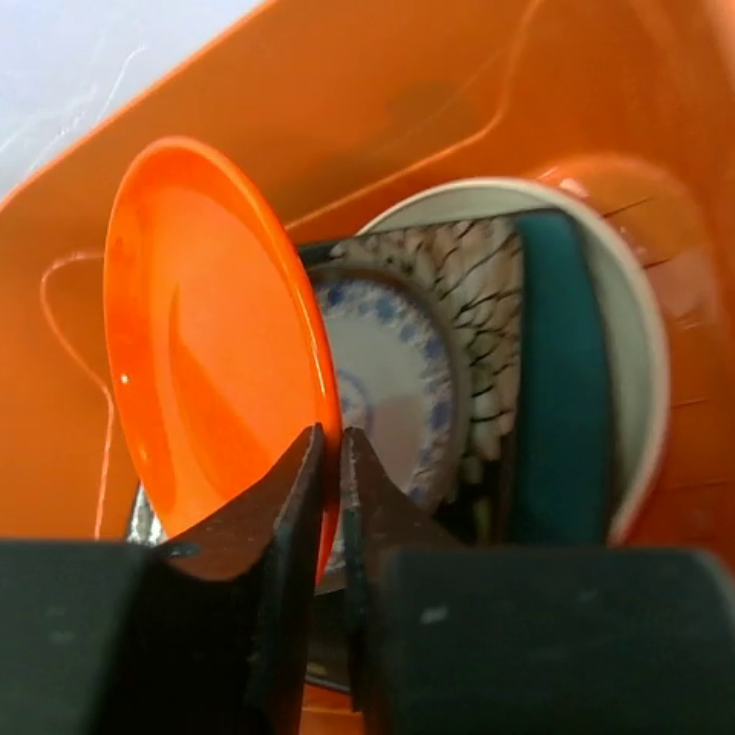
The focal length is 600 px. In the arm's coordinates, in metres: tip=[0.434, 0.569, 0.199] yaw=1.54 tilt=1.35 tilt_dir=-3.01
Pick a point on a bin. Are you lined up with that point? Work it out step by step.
Bin: pixel (650, 107)
Where the gripper would land if lowered vertically: (333, 443)
Offset right in the picture ≈ 0.082 m
Offset up in the picture ≈ 0.142 m
Picture right, in the arm's axes = (cos(yaw), sin(yaw)) = (cos(1.54), sin(1.54)) = (0.031, 1.000)
Picture up, in the arm's axes = (-sin(yaw), cos(yaw)) = (-1.000, 0.031)
Move = offset right × picture right + offset up × picture up = 0.082 × (0.031, 1.000) + 0.142 × (-1.000, 0.031) = (-0.139, 0.086) m
New position = tip + move = (0.434, 0.569) + (-0.139, 0.086) = (0.295, 0.655) m
Distance to move = √((-0.139)² + 0.086²) = 0.163 m
Lined up (within 0.02 m)? 0.163 ≥ 0.02, so no
